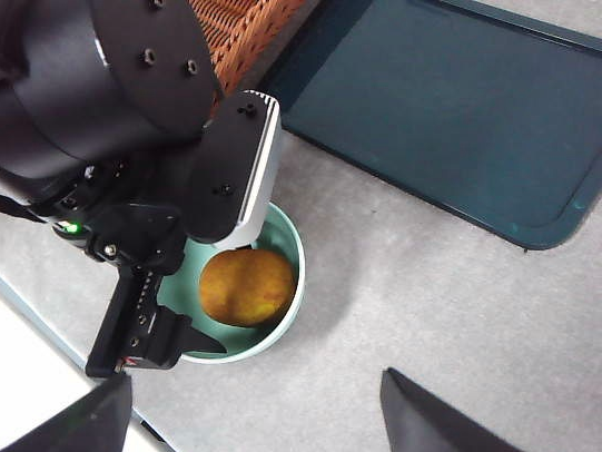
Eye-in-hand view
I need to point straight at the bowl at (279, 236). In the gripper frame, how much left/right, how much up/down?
Right by 1.7 centimeters and down by 3.7 centimeters
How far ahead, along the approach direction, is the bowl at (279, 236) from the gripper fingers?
23.3 centimeters
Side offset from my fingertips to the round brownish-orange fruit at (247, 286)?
Left by 0.5 centimeters
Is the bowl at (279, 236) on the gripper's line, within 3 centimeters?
No
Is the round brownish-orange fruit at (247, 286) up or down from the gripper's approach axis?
Down
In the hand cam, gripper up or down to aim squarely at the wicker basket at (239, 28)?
Up
